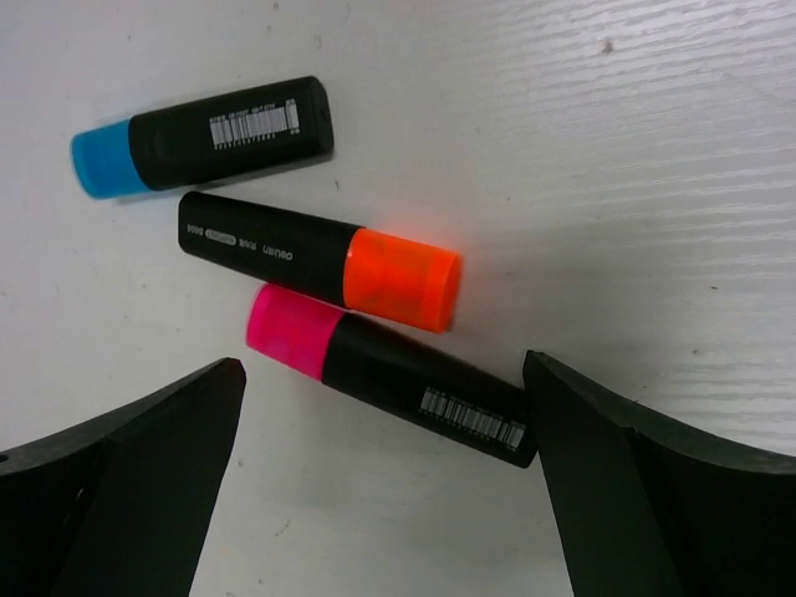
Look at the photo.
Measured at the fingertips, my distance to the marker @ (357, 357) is 1.6cm.
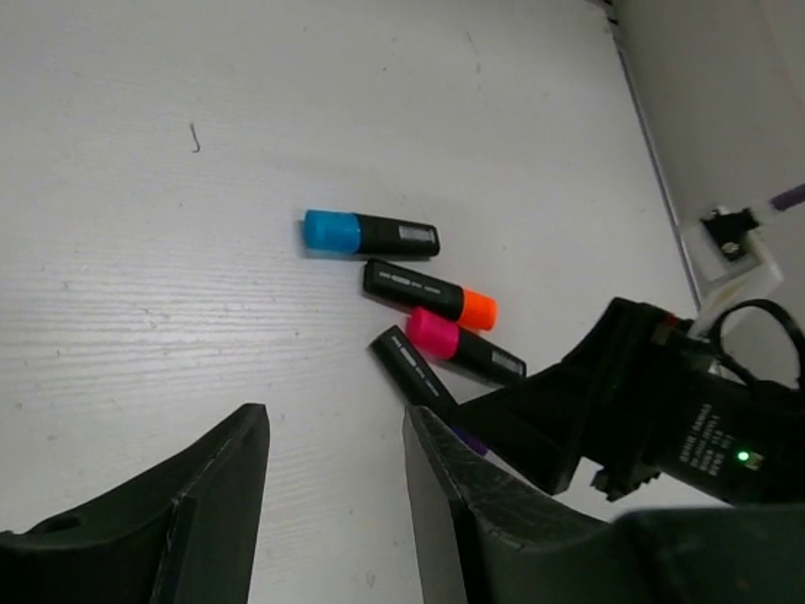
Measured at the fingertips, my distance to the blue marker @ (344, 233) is 22.6cm.
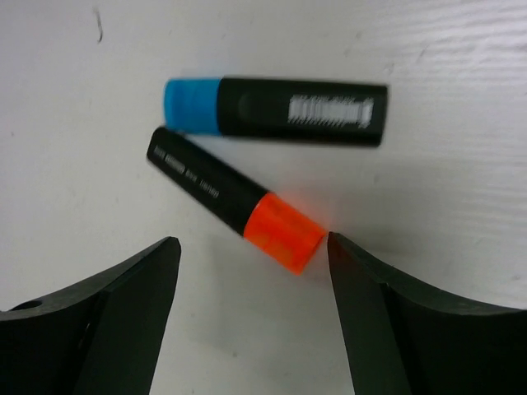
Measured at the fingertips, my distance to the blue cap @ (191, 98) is 7.3cm.
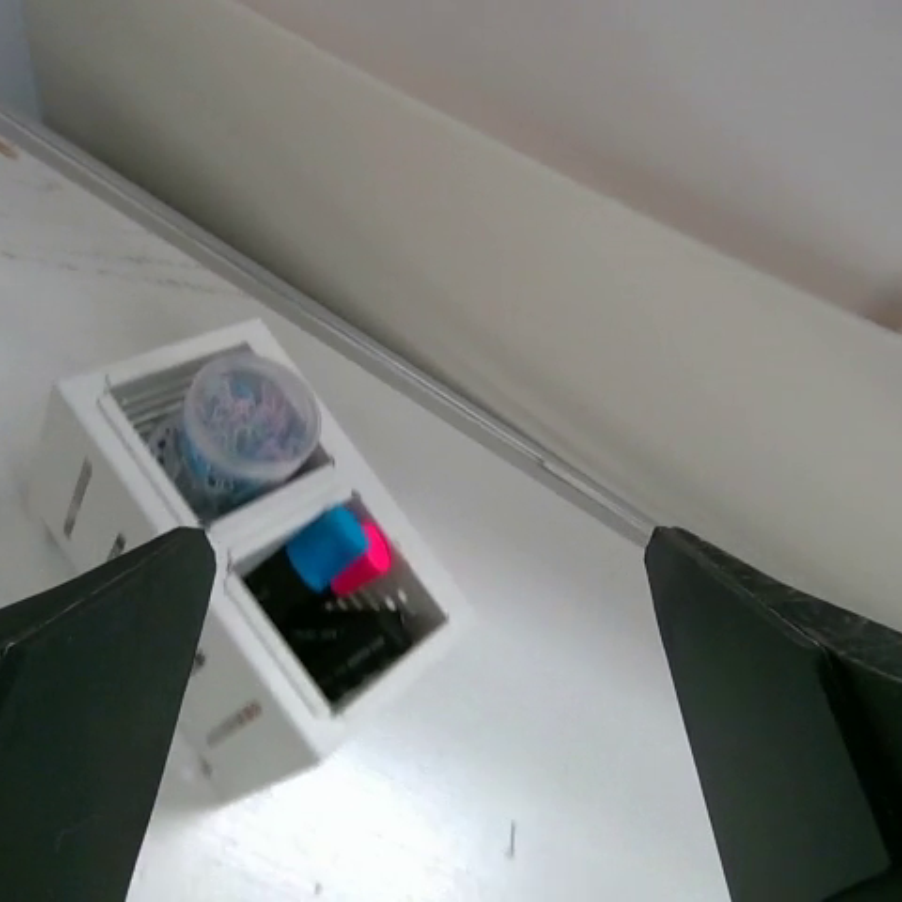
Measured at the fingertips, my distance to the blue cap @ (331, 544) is 19.0cm.
